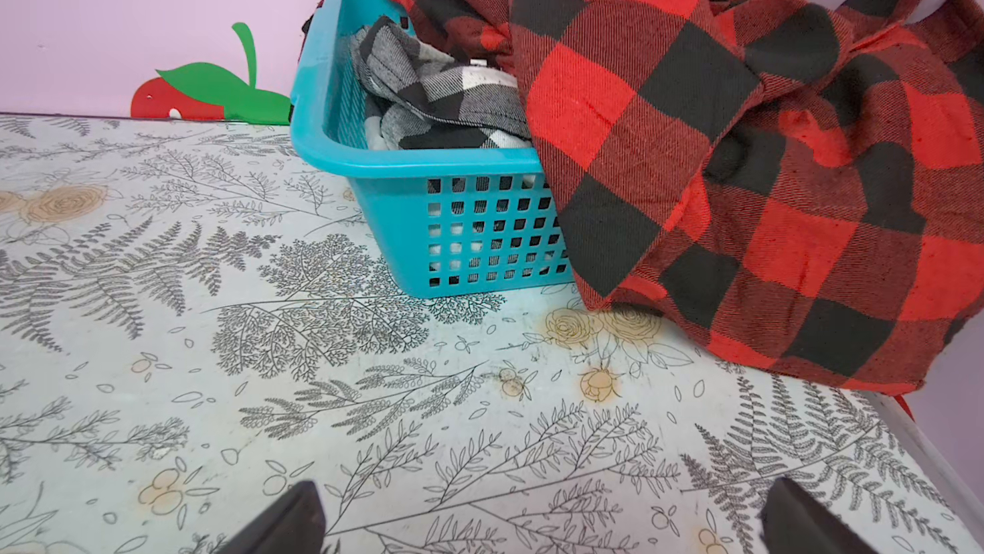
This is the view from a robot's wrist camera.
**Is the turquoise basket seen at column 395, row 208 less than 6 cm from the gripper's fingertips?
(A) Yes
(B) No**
B

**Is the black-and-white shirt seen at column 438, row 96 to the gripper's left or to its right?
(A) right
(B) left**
B

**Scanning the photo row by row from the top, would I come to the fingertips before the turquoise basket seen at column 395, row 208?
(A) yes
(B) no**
B

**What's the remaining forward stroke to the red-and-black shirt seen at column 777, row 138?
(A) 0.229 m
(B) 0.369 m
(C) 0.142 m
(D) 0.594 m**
C

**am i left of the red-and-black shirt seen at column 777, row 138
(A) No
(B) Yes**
B

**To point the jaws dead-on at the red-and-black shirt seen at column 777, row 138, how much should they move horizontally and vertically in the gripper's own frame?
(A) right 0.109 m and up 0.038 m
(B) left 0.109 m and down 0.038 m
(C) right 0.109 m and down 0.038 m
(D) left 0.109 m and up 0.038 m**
A

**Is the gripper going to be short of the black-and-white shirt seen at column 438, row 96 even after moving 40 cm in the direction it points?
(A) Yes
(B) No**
B

